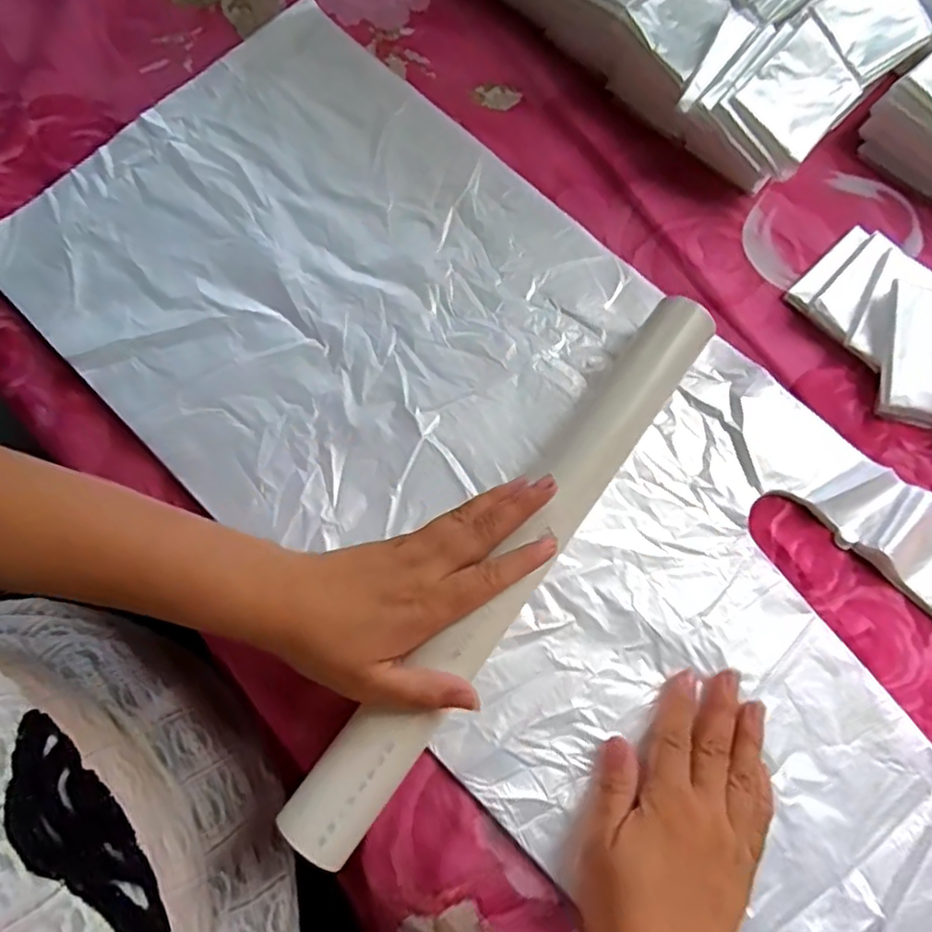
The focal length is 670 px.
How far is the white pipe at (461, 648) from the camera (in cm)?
36.8
